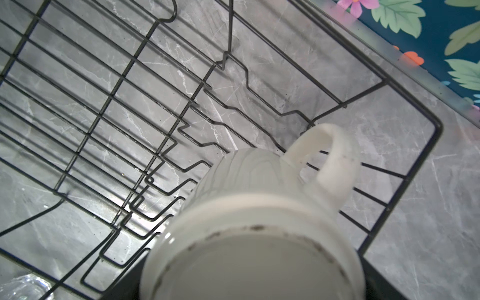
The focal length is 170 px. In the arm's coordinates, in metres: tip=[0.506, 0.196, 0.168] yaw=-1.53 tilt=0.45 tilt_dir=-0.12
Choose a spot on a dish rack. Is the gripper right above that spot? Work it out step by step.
Dish rack: at (129, 209)
Where the gripper would land: (240, 180)
Gap right in the image ≈ -0.150 m
Gap up in the image ≈ -0.035 m
Image right, in the arm's axes = (cos(yaw), sin(yaw)) = (cos(-1.53), sin(-1.53)) = (0.041, -0.999)
Image up, in the arm's axes = (-sin(yaw), cos(yaw)) = (0.999, 0.041)
Move = gap right * image right + gap up * image up = -0.150 * (0.041, -0.999) + (-0.035) * (0.999, 0.041) = (-0.041, 0.148) m
Target = tip + move = (0.506, 0.196) + (-0.041, 0.148) = (0.465, 0.344) m
Length of the move = sqrt((-0.041)^2 + 0.148^2) = 0.154 m
Lined up (within 0.02 m)? 0.154 >= 0.02, so no
